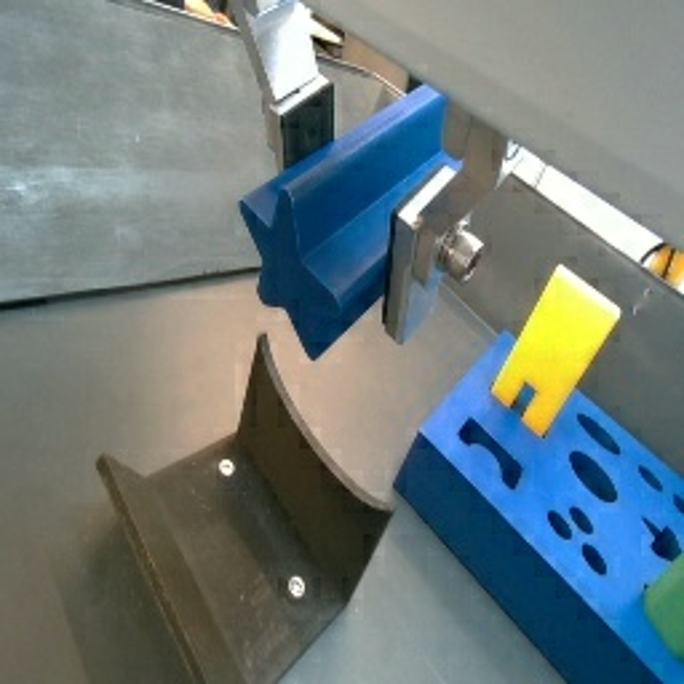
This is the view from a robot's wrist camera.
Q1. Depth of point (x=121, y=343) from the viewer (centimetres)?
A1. Around 33.0 cm.

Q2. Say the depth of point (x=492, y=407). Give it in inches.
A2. Close to 14.5 in.

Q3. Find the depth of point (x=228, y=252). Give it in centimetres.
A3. Approximately 43.8 cm.

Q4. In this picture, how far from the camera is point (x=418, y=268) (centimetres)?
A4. 12.2 cm, roughly.

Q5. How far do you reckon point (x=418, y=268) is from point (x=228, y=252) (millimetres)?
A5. Approximately 349 mm.

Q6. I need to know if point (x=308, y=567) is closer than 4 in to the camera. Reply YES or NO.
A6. NO

